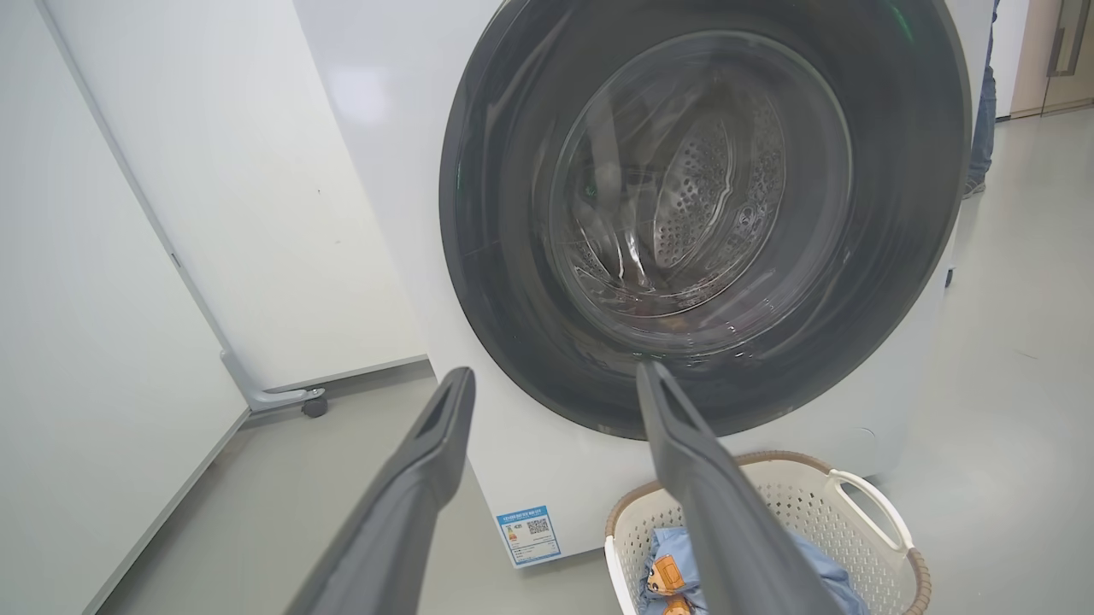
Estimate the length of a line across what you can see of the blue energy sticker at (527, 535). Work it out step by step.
True span ≈ 6.5 cm
Edges: (507, 542), (552, 528)
Apparent span = √((552 − 507)² + (542 − 528)²) = 47 px
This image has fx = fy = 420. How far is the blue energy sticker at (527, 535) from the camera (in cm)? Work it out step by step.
Distance from the camera = focal length × true span / apparent span = 420 × 6.5 / 47 = 58.1 cm
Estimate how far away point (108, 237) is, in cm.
78.2
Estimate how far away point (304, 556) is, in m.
0.709
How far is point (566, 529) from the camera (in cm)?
57.0
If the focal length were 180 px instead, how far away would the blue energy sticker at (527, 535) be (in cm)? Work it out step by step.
Distance from the camera = focal length × true span / apparent span = 180 × 6.5 / 47 = 24.9 cm
